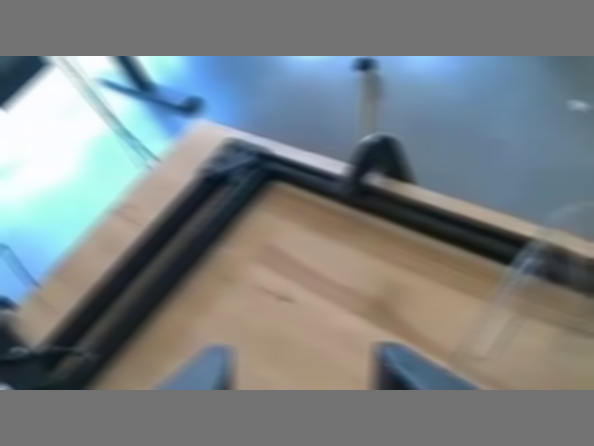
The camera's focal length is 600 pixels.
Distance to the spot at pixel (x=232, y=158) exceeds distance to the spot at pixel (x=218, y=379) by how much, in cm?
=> 58.8
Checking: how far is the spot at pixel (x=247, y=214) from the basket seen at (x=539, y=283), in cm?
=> 29.6
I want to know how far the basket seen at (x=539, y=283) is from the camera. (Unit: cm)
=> 47.2
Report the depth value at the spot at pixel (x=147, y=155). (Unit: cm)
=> 241.3
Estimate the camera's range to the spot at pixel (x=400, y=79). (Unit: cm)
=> 215.4
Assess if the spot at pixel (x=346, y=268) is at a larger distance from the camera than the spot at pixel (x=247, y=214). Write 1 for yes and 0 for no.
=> 0
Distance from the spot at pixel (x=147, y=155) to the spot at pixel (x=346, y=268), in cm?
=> 200.0
